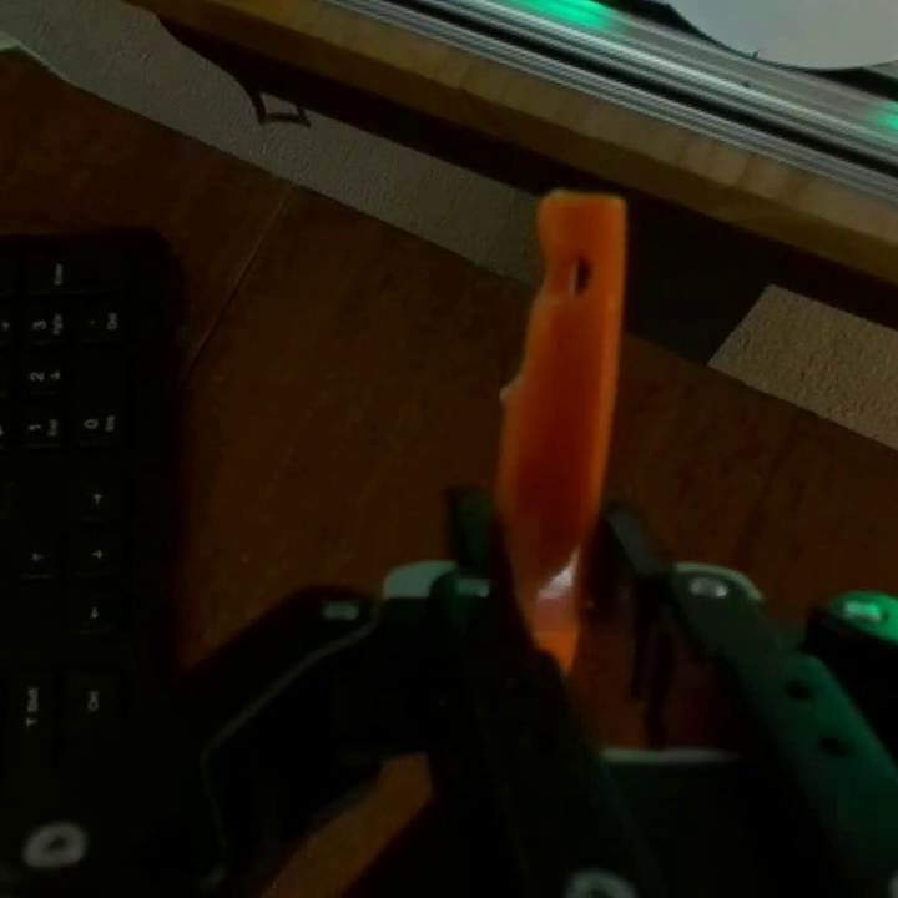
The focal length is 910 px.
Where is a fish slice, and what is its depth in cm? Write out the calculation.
Location: (575, 363)
Opposite edges: (501, 423), (612, 437)
Apparent size = sqrt((612 - 501)^2 + (437 - 423)^2) = 112 px
Physical size: about 1.9 cm
Depth = focal length * physical size / apparent size = 910 * 1.9 / 112 = 15.4 cm
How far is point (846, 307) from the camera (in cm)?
42.9
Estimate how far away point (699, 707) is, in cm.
10.8
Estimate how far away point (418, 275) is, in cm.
33.3
